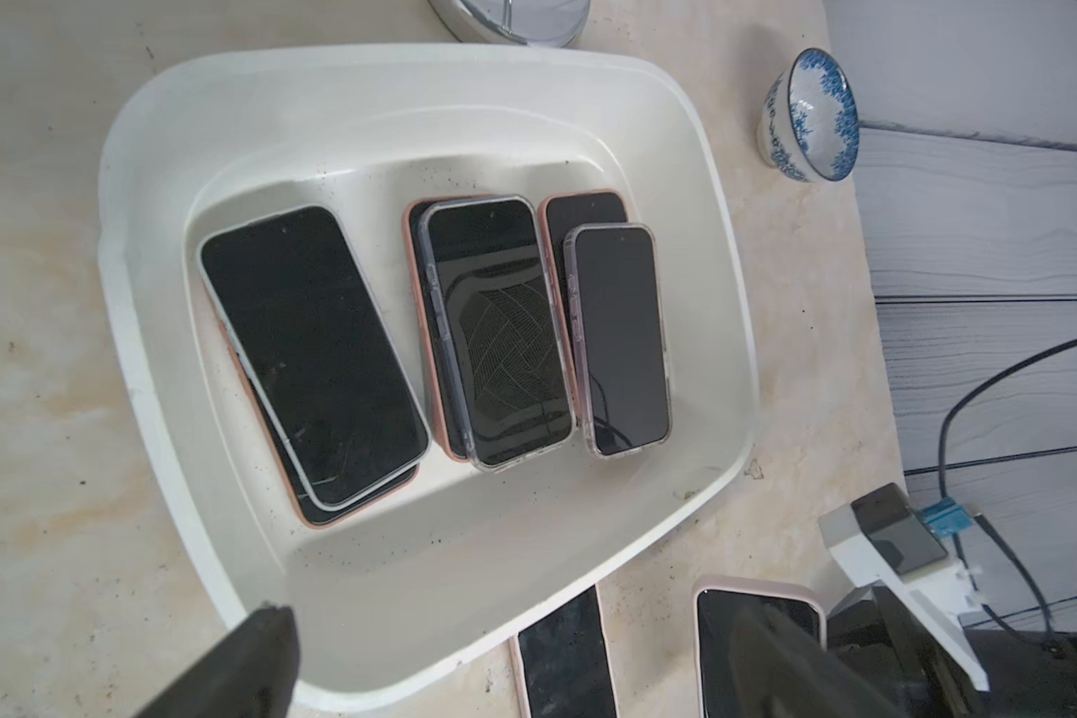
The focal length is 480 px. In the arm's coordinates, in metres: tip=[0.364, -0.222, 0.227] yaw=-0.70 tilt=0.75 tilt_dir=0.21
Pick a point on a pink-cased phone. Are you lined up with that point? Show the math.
Pink-cased phone: at (519, 677)
Going straight down, the gripper lands at: (325, 477)
Gap right in the picture ≈ 0.130 m
Gap up in the picture ≈ -0.136 m
Picture right, in the arm's axes = (cos(yaw), sin(yaw)) = (cos(-0.70), sin(-0.70)) = (0.765, -0.644)
Picture up, in the arm's axes = (-sin(yaw), cos(yaw)) = (0.644, 0.765)
Move = gap right · picture right + gap up · picture up = 0.130 · (0.765, -0.644) + (-0.136) · (0.644, 0.765) = (0.012, -0.188) m
Target = tip + move = (0.364, -0.222) + (0.012, -0.188) = (0.376, -0.410) m
Length of the move = √(0.012² + (-0.188)²) = 0.188 m
Lined up (within 0.02 m)? 0.188 ≥ 0.02, so no
